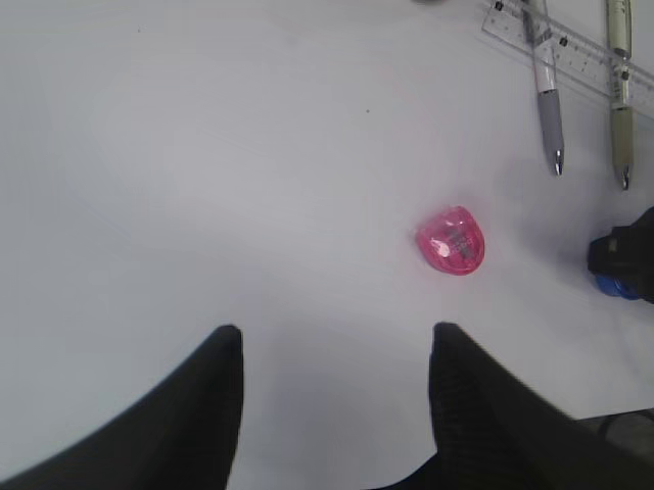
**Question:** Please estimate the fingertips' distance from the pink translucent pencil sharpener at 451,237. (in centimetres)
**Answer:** Something like 21 cm.

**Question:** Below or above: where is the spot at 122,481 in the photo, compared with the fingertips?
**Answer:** In the photo, the spot at 122,481 is below the fingertips.

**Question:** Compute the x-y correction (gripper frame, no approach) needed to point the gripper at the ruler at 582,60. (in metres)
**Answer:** Move the gripper 0.17 m to the right and 0.06 m up.

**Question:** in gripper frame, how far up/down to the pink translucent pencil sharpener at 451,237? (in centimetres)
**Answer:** Shift 5 cm down.

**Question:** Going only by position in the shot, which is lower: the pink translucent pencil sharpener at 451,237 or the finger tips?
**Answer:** The finger tips are lower in the shot.

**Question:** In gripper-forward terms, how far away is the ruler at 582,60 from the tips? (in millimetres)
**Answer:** About 260 mm, forward only.

